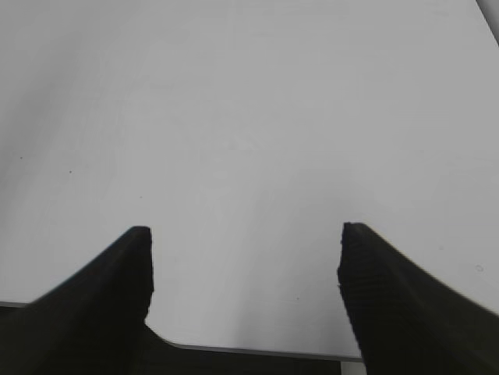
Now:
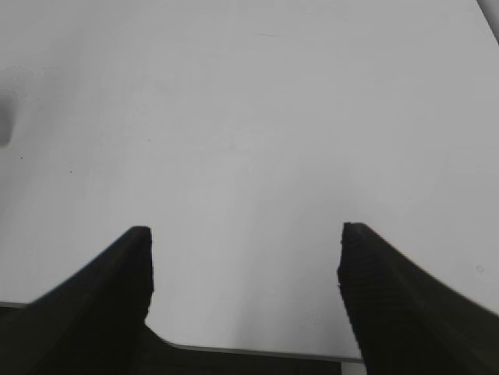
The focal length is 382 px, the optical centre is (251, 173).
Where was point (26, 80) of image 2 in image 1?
[25, 79]
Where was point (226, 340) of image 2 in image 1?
[226, 340]
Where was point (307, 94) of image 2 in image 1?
[306, 94]
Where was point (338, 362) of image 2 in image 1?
[338, 361]
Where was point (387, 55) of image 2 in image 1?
[386, 55]
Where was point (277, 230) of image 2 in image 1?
[277, 230]
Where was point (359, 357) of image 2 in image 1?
[358, 356]
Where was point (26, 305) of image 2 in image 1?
[26, 304]
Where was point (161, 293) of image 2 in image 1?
[160, 293]
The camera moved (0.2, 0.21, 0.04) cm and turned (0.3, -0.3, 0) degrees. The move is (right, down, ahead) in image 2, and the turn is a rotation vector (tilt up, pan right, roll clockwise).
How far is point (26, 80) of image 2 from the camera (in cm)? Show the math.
Same point in image 1: (25, 79)
Lens distortion: small
Corrected for the turn = (25, 79) rotated by (-0.3, 0.3, 0) degrees = (28, 81)
Shift in x = 28 - 26 = 2 px, too small to triangulate
Estimated depth ~ 52.5 cm
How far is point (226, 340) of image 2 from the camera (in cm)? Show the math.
Same point in image 1: (226, 340)
Lens distortion: small
Corrected for the turn = (226, 340) rotated by (-0.3, 0.3, 0) degrees = (228, 342)
Shift in x = 228 - 226 = 2 px, too small to triangulate
Estimated depth ~ 33.1 cm
